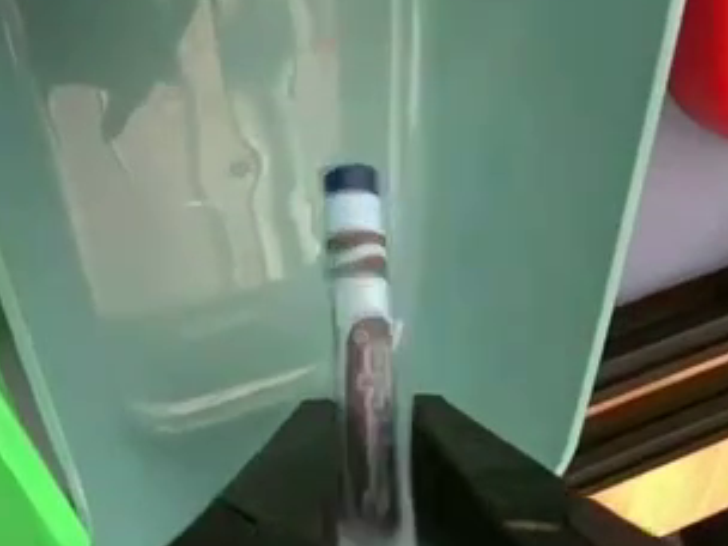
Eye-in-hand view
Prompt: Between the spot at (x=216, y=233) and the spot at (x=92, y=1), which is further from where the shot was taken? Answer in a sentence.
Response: The spot at (x=216, y=233) is further away.

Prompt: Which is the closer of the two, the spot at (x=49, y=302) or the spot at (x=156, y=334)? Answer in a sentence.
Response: It's the spot at (x=49, y=302).

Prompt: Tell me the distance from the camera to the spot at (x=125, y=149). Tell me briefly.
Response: 0.152 metres, roughly.

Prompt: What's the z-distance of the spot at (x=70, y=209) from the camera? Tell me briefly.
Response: 0.153 metres from the camera.

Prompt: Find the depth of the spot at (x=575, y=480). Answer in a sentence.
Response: It's 0.282 metres away.

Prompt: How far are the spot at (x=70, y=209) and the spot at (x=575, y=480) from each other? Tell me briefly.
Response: About 0.205 metres.

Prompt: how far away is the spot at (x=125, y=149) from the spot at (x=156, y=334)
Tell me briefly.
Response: Around 0.047 metres, point to point.

